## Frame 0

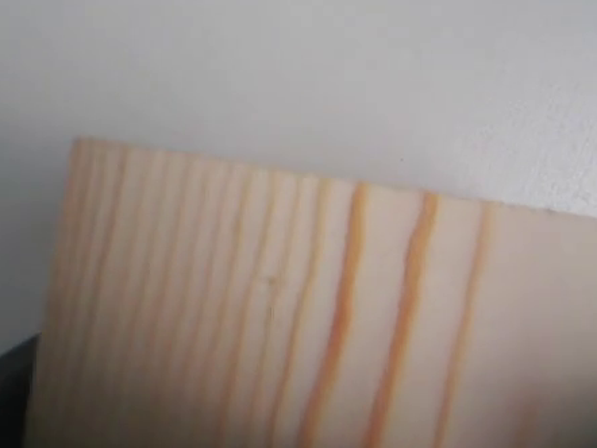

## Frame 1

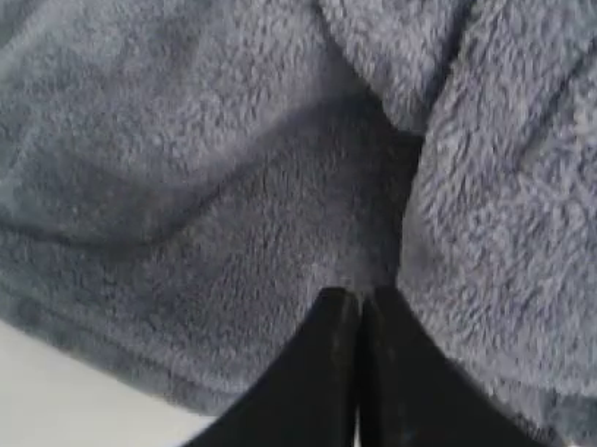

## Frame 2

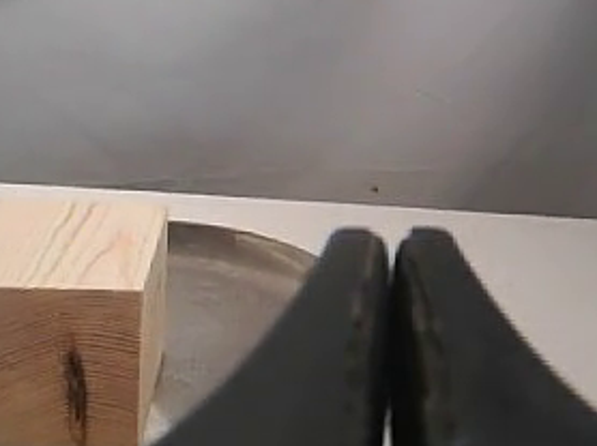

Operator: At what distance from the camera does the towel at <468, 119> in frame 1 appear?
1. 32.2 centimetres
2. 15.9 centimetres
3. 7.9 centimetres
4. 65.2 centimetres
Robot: 2
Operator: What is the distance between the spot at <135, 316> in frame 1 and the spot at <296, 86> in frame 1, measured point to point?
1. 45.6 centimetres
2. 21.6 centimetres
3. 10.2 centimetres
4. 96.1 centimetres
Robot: 3
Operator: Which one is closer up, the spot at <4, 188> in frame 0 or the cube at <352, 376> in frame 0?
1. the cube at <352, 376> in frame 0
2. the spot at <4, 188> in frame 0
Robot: 1
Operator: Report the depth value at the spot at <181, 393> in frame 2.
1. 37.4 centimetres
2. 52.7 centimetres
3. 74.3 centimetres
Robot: 2
